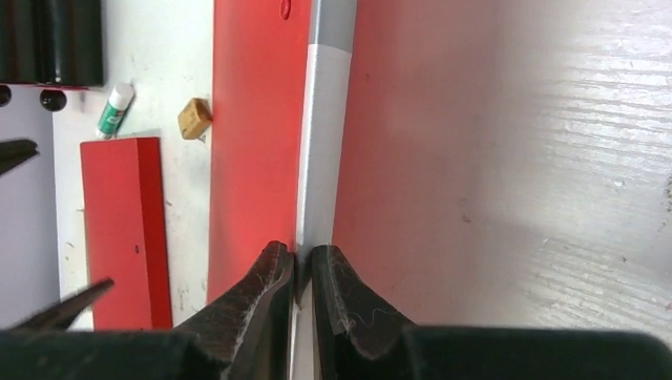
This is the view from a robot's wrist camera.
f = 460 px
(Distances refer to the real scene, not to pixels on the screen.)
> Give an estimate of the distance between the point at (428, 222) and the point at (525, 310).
roughly 5.9 cm
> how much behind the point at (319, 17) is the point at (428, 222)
roughly 10.9 cm
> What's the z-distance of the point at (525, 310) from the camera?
roughly 20.1 cm
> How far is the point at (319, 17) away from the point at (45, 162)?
roughly 76.5 cm
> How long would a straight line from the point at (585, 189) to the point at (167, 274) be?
roughly 37.9 cm
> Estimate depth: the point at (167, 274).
roughly 44.1 cm
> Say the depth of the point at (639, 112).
roughly 16.6 cm
